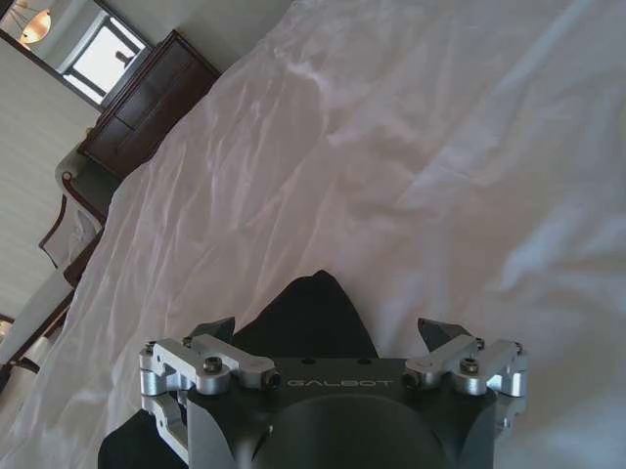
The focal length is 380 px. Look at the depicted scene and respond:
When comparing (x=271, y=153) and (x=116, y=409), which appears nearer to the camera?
(x=116, y=409)

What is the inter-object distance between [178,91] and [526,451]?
10.050ft

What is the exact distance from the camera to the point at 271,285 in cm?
40.7

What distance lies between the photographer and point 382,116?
0.435 meters

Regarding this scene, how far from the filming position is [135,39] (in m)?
2.953

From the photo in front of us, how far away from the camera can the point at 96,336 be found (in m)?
0.718

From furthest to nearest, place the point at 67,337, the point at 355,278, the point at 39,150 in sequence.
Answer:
the point at 39,150, the point at 67,337, the point at 355,278

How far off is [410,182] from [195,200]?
0.505 meters

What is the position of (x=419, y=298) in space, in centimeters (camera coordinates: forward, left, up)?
(27.7, -8.0, -4.4)

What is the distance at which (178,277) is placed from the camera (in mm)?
586

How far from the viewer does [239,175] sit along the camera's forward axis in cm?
65.6

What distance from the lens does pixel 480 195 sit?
0.954 ft

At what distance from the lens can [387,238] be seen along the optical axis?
33.0 cm

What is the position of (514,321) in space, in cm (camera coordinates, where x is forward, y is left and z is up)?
(22.4, -12.2, -5.0)

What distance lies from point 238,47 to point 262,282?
327.7 centimetres

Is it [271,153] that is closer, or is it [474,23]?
[474,23]

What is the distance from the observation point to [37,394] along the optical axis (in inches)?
27.28

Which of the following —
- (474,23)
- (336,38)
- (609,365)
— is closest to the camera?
(609,365)

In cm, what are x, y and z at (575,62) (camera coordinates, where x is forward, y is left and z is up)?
(28.7, -20.2, 13.3)

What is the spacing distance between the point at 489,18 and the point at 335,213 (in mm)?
253

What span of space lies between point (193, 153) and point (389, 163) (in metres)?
0.748

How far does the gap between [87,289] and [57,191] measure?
9.809ft
